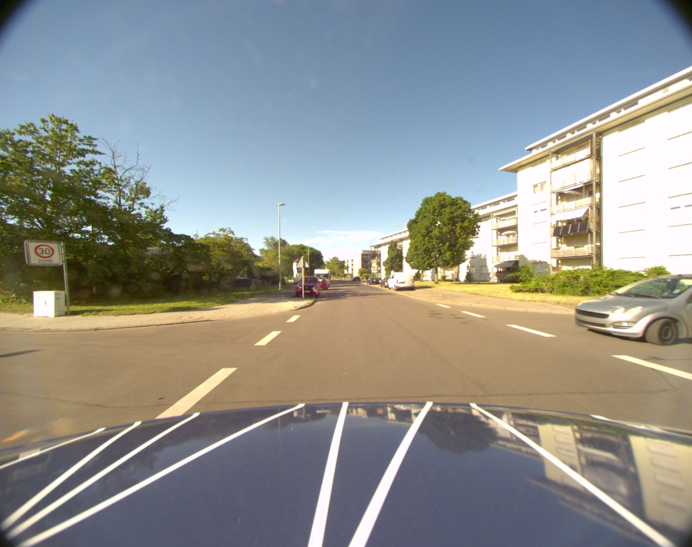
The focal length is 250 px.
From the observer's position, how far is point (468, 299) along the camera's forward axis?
45.0 ft

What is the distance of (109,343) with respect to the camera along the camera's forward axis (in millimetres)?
6596

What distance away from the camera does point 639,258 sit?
1013 inches

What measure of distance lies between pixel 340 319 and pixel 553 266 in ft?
113

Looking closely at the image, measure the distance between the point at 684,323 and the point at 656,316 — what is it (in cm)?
46

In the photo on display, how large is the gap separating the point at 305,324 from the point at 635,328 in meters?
8.31

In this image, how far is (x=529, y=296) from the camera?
42.2 ft

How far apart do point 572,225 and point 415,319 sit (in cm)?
3309

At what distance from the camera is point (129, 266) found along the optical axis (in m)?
18.5

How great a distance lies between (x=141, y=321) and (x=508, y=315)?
540 inches

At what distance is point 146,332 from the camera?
7.89m

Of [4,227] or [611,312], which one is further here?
[4,227]

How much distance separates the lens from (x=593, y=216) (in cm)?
2803

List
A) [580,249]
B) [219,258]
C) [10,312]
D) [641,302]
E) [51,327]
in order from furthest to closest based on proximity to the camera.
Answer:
[580,249] → [219,258] → [10,312] → [51,327] → [641,302]

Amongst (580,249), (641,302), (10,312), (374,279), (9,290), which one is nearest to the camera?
(641,302)

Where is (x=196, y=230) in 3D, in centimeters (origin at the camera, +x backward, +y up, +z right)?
(-4433, 766, -2667)

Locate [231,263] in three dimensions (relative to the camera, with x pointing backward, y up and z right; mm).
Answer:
(-26449, 998, -12242)

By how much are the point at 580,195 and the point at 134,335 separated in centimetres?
4366

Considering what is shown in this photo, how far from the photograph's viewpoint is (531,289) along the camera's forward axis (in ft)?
50.8

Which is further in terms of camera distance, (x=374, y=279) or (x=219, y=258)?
(x=374, y=279)

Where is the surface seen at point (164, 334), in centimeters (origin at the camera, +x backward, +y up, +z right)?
(-755, -188, -558)

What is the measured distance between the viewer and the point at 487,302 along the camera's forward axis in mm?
12151

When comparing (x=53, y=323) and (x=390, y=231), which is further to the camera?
(x=390, y=231)
